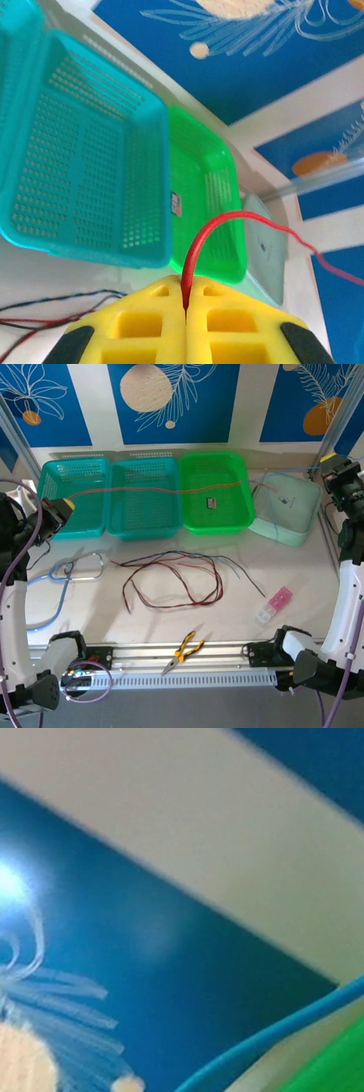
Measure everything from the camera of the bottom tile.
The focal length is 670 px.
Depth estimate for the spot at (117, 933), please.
23.5 inches
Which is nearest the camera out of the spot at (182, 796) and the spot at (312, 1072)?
the spot at (182, 796)
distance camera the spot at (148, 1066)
26.8 inches
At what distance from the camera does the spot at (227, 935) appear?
24.0 inches
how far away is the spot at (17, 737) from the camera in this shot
19.9 inches
